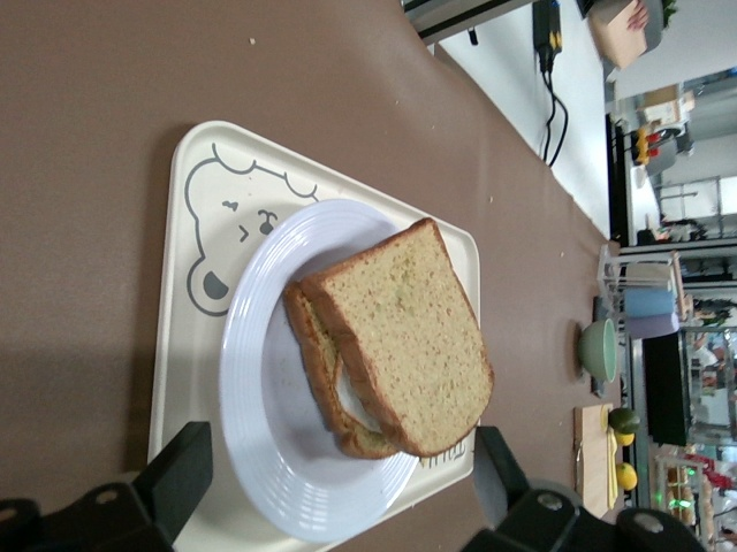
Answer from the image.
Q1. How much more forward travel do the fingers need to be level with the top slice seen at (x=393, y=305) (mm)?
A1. about 124 mm

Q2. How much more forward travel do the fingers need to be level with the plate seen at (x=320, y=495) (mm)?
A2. about 111 mm

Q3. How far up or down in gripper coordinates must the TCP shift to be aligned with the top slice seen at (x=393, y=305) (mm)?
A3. up by 36 mm

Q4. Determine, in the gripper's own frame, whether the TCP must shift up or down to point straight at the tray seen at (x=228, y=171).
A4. up

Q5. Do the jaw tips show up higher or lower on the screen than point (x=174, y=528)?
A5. higher

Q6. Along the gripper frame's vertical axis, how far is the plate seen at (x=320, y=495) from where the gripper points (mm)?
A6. down by 84 mm

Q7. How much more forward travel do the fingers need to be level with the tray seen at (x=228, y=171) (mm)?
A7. about 118 mm

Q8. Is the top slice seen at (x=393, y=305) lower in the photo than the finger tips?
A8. no

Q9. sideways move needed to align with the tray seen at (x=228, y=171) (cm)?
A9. left by 7.8 cm

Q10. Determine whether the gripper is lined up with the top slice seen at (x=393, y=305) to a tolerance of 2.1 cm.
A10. no

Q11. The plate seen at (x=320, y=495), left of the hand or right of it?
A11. left

